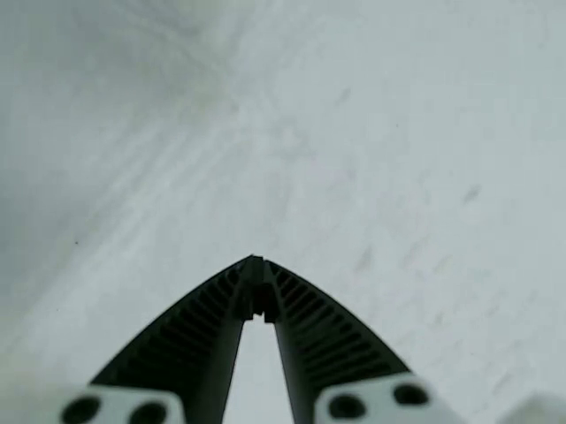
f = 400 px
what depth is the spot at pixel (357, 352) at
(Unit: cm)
8.8
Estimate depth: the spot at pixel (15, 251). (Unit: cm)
17.7
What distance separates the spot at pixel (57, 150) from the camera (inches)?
6.8
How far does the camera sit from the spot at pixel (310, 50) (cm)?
18.1
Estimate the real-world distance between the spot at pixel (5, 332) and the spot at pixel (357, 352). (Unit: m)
0.173
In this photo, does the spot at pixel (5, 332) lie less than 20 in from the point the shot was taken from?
Yes.
